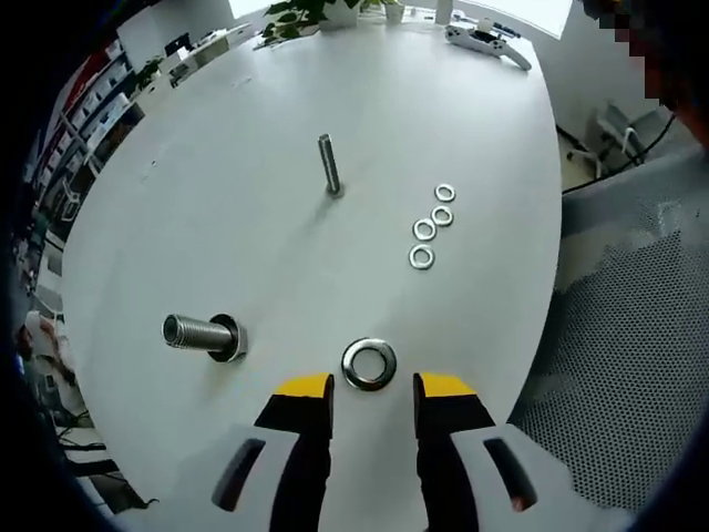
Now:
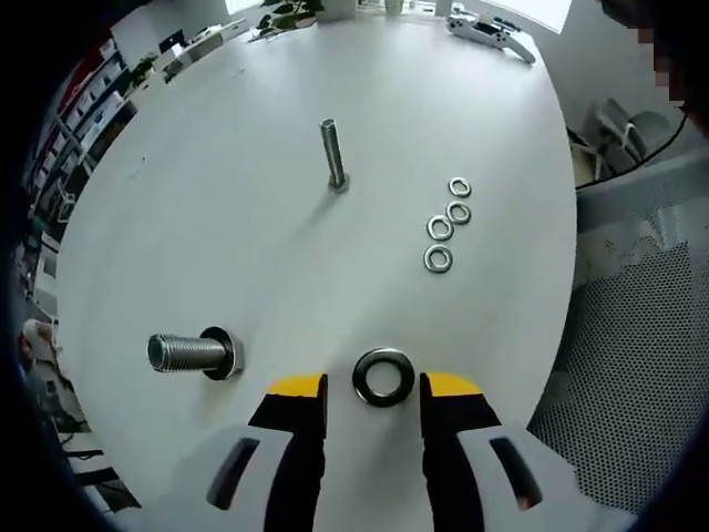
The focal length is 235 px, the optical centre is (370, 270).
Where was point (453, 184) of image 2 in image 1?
[439, 190]
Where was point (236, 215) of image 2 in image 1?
[243, 217]
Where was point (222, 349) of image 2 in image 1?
[228, 334]
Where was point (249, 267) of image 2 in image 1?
[254, 263]
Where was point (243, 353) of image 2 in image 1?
[246, 338]
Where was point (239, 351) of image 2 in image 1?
[243, 337]
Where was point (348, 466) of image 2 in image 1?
[336, 445]
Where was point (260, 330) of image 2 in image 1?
[262, 319]
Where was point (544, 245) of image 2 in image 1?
[527, 247]
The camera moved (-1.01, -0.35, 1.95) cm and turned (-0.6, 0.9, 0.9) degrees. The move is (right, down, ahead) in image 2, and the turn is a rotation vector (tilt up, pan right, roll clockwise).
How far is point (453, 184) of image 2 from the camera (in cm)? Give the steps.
Match in image 1: (439, 190)
Lens distortion: too large to triangulate
Depth by eye: about 17.1 cm
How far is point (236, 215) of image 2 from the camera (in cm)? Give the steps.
Match in image 1: (243, 217)
Lens distortion: too large to triangulate
Depth by eye: about 16.7 cm
